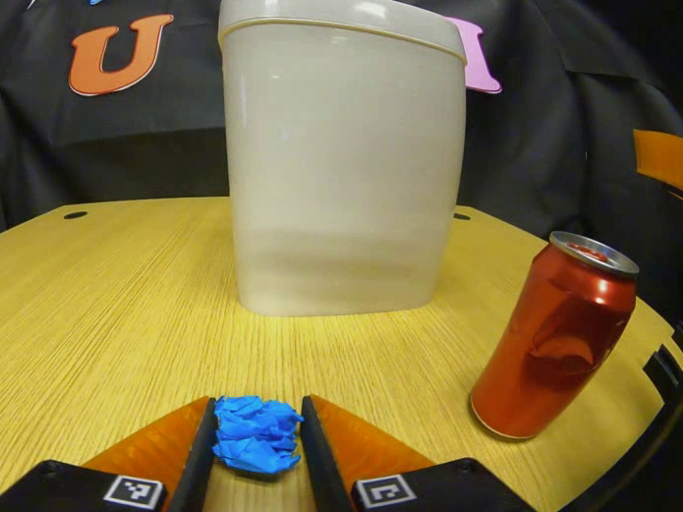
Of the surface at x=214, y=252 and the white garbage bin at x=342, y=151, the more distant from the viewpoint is the surface at x=214, y=252.
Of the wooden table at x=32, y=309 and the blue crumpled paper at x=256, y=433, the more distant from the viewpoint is the wooden table.
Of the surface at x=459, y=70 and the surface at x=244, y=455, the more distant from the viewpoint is the surface at x=459, y=70.
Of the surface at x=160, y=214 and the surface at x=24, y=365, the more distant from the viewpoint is the surface at x=160, y=214.
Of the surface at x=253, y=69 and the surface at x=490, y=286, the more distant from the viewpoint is the surface at x=490, y=286.
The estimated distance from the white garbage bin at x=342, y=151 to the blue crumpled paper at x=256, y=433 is 190mm.
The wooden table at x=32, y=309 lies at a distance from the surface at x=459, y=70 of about 435mm.
